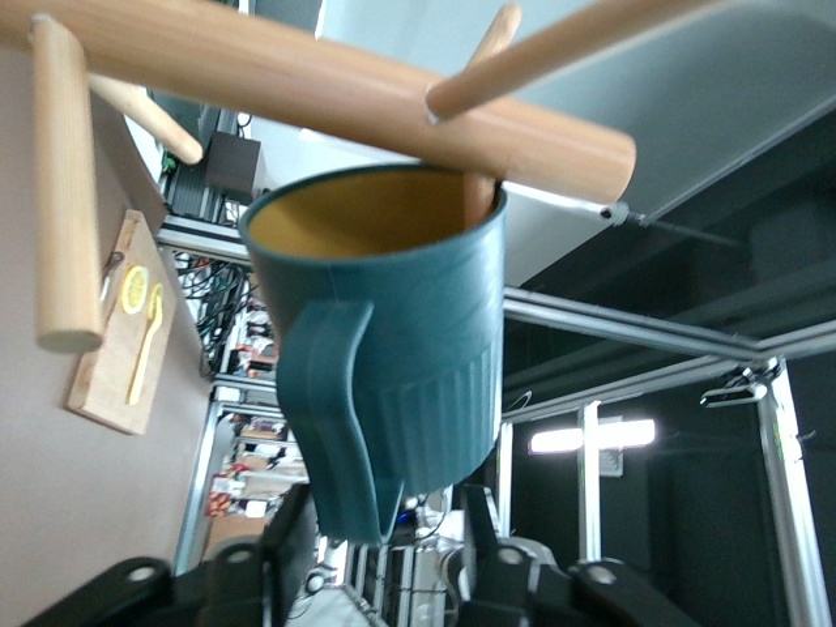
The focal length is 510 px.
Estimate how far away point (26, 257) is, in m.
0.391
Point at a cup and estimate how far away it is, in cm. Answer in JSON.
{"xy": [382, 293], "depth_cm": 12.5}
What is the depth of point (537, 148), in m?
0.148
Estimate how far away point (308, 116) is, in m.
0.140
